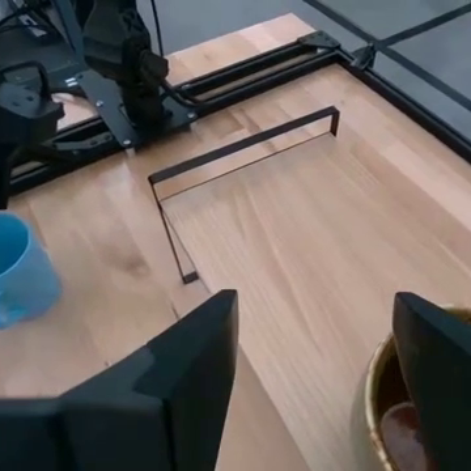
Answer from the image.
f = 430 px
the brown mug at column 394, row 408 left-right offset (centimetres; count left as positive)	-6.4
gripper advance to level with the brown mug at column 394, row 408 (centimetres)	13.0
